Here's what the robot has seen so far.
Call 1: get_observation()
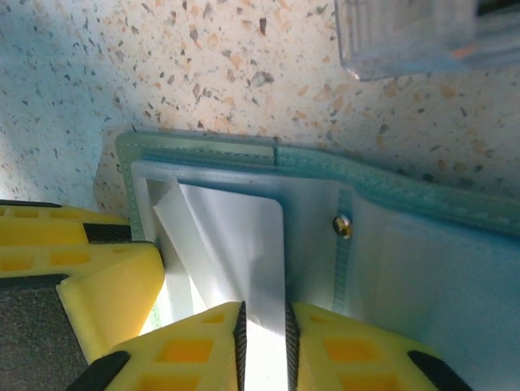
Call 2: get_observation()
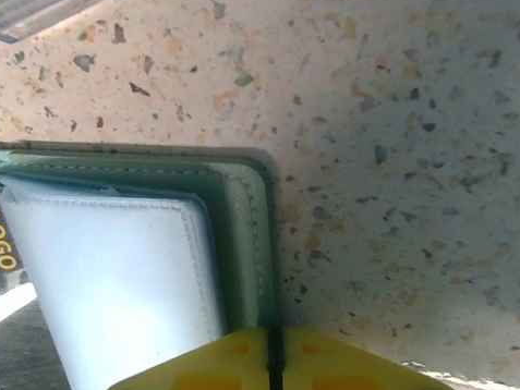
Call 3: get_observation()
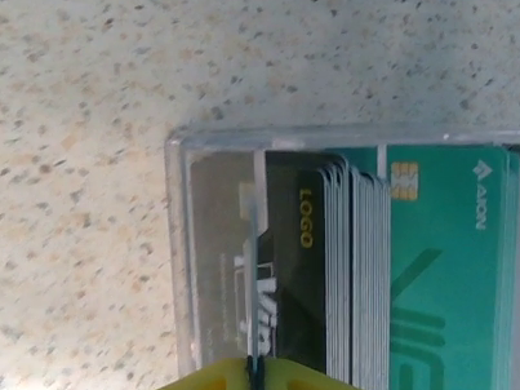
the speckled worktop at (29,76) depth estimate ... 15.3 cm
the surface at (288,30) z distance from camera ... 17.6 cm
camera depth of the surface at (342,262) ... 13.0 cm
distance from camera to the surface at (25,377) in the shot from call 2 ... 12.2 cm
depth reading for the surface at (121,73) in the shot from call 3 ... 16.1 cm
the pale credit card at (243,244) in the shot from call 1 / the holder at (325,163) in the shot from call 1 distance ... 3.3 cm
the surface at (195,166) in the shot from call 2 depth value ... 8.2 cm
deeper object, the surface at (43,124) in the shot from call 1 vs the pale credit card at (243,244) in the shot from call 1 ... The surface at (43,124) in the shot from call 1
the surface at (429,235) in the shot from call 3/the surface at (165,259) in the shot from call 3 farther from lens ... The surface at (165,259) in the shot from call 3
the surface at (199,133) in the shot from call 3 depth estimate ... 17.1 cm
